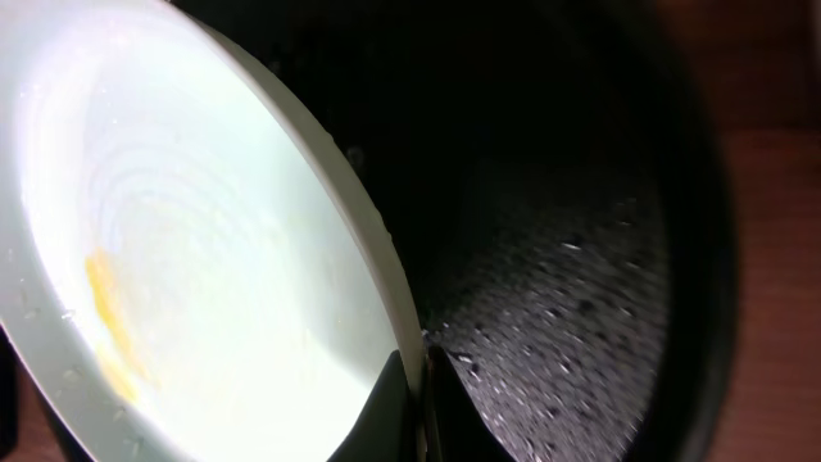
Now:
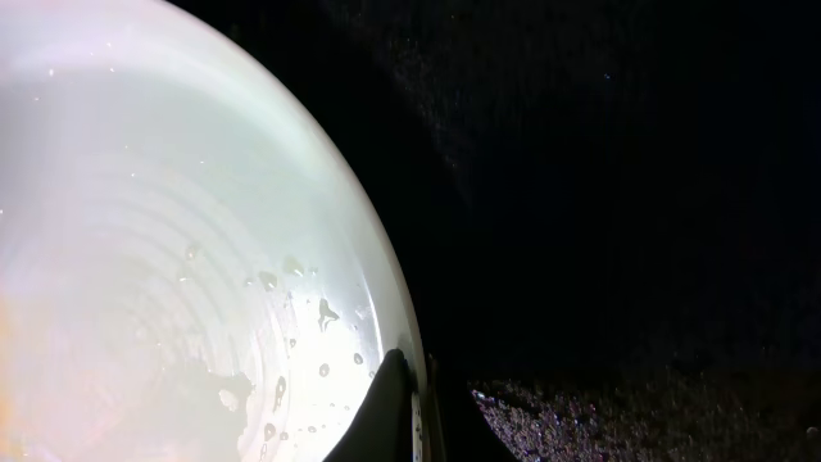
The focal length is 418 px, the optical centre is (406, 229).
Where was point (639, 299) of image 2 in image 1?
[526, 190]
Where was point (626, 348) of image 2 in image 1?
[528, 218]
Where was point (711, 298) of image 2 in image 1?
[560, 179]
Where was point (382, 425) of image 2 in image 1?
on the gripper
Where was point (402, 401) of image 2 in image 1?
on the gripper
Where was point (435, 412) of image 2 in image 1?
on the gripper
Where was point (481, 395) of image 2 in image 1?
on the gripper
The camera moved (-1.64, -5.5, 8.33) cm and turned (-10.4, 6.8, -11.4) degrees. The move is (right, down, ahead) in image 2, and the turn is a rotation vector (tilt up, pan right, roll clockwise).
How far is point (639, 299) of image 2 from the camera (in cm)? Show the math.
In image 1: (526, 190)
Lens distortion: small
With the camera's turn undone = (526, 190) rotated by (10.4, -6.8, 11.4) degrees = (489, 134)
Parallax in y = 134 − 299 = -165 px
Pixels from centre = 134 − 229 = -95 px
Depth = (focal length × move down − pixels from centre × move ahead) / parallax = (418 × (-5.5) − (-95) × 8.33) / (-165) = (-2299 − (-791.35)) / (-165) = -1507.65 / (-165) = 9.1 cm
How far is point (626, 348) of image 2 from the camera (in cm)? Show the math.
In image 1: (528, 218)
Lens distortion: small
With the camera's turn undone = (528, 218) rotated by (10.4, -6.8, 11.4) degrees = (485, 162)
Parallax in y = 162 − 348 = -186 px
Pixels from centre = 162 − 229 = -67 px
Depth = (focal length × move down − pixels from centre × move ahead) / parallax = (418 × (-5.5) − (-67) × 8.33) / (-186) = (-2299 − (-558.11)) / (-186) = -1740.89 / (-186) = 9.4 cm
